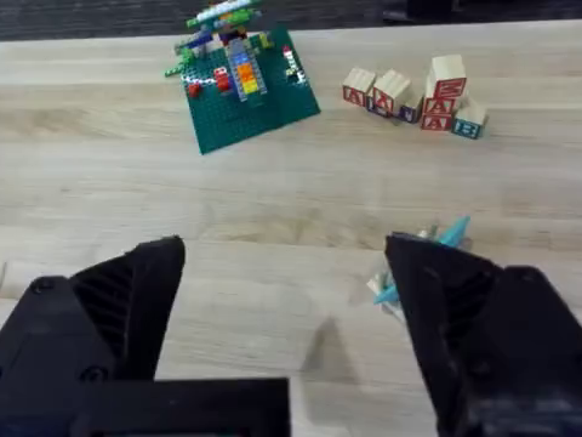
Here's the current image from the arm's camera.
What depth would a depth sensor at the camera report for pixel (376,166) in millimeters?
Around 516 mm
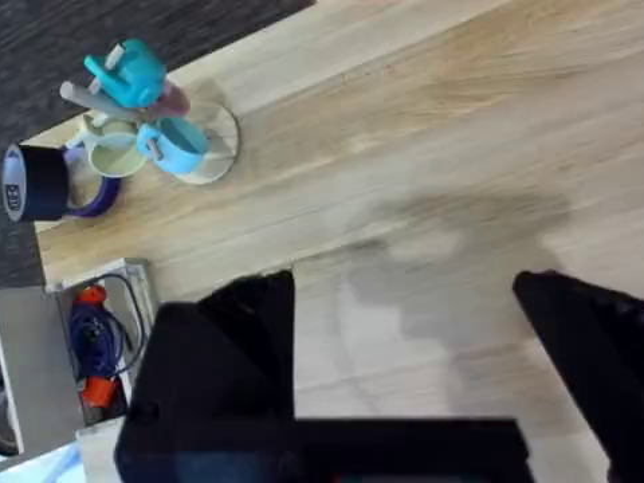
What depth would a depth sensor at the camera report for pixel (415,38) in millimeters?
Around 522 mm
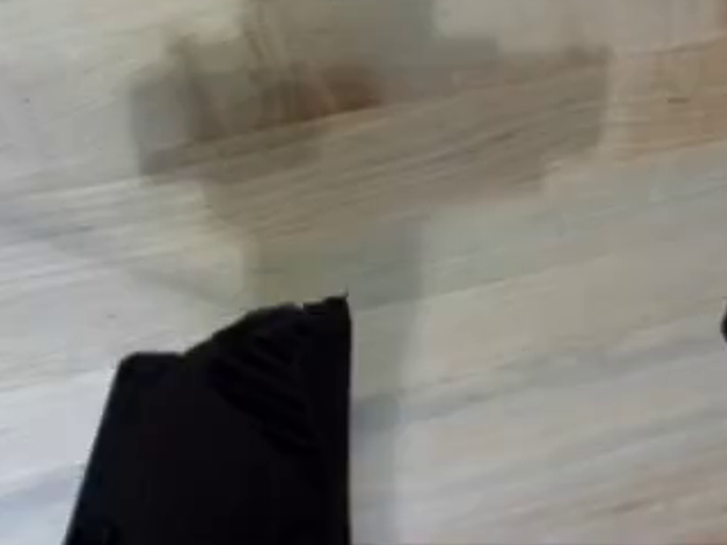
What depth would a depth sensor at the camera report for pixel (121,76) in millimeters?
Around 311 mm
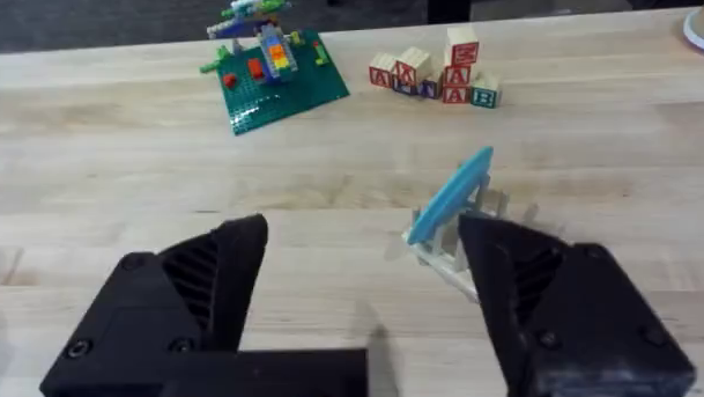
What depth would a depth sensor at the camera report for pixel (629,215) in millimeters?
Around 418 mm
